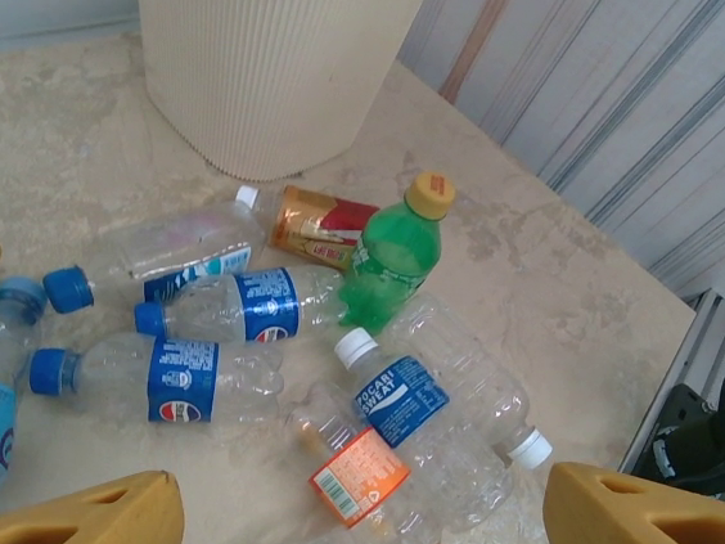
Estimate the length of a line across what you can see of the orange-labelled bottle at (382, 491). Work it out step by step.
Real size ~ 5.1 cm
Edge pixels: (345, 523), (407, 471)
Apparent size = sqrt((407 - 345)**2 + (523 - 471)**2) = 81 px
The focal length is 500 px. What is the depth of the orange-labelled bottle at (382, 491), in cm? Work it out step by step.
Distance = focal length * real size / apparent size = 500 * 5.1 / 81 = 31.5 cm
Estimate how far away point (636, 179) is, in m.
0.672
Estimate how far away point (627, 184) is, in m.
0.682
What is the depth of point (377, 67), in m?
0.487
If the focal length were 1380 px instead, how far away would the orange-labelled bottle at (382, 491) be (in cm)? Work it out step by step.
Distance = focal length * real size / apparent size = 1380 * 5.1 / 81 = 86.9 cm
